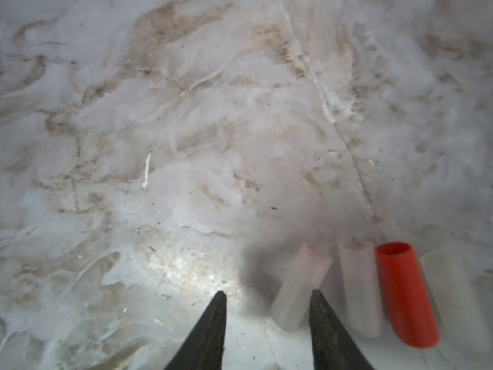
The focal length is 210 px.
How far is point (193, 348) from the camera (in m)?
0.064
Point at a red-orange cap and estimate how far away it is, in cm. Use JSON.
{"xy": [404, 292], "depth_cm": 8.8}
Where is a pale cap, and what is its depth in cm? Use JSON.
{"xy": [450, 289], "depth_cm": 9.5}
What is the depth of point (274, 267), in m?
0.108
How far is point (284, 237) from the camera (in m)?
0.107
